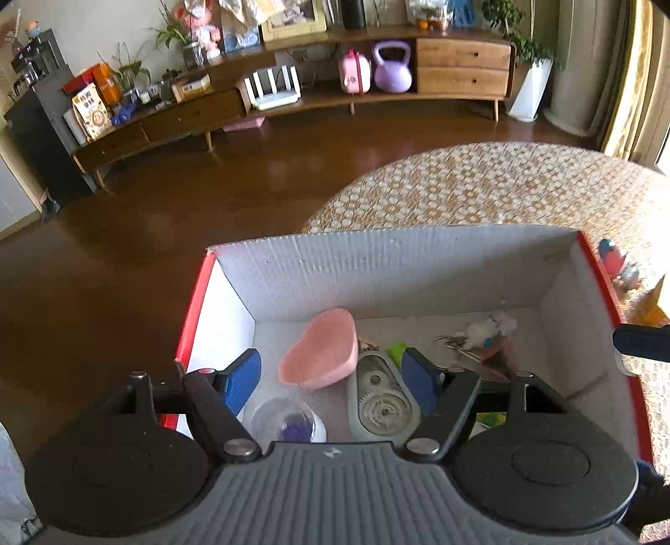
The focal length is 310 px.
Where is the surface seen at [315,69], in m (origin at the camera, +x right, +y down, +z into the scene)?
(-0.089, -1.153, 1.451)

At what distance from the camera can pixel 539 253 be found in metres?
0.200

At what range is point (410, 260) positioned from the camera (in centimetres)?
21.7

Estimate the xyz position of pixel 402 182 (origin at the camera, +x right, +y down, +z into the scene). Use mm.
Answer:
(92, -126, 390)

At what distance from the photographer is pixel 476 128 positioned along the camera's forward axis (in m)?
1.356

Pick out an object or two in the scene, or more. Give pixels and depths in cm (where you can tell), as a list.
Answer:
- grey tape dispenser (383, 403): 21.4 cm
- red-rimmed white box (419, 260): 21.7 cm
- clear cup (289, 424)
- pink heart-shaped dish (320, 353): 23.4 cm
- yellow block (653, 304)
- small toy (482, 331): 24.7 cm

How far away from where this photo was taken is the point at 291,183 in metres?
1.273

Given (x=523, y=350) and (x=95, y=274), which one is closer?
(x=523, y=350)

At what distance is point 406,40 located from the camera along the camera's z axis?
1.101 meters

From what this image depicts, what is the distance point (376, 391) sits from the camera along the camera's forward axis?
0.222m

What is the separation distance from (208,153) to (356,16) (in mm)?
1083

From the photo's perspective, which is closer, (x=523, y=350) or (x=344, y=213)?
(x=523, y=350)

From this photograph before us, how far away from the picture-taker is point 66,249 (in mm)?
1326

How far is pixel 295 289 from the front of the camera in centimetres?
25.0

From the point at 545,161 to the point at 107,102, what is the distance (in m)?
2.139

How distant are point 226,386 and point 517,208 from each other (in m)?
0.383

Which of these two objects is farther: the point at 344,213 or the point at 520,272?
the point at 344,213

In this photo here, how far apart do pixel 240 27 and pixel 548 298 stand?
1712mm
